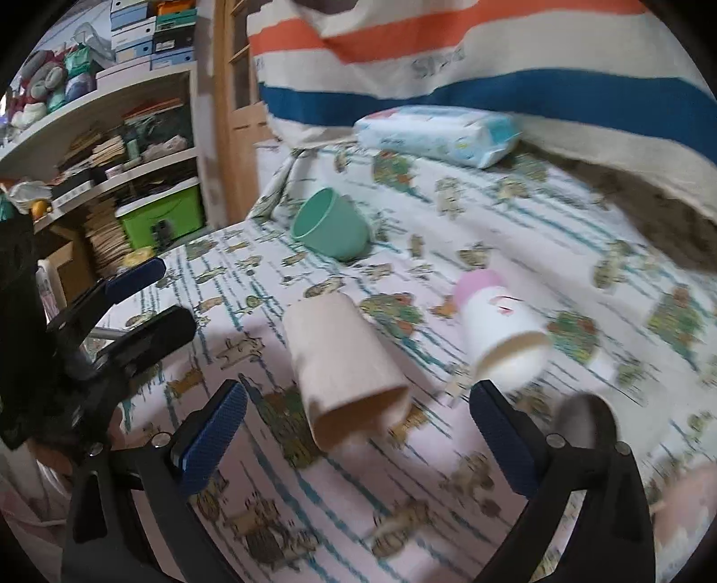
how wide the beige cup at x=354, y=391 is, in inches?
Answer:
~2.4in
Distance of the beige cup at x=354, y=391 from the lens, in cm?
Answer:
~15.0cm
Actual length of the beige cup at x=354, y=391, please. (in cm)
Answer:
~11.9cm
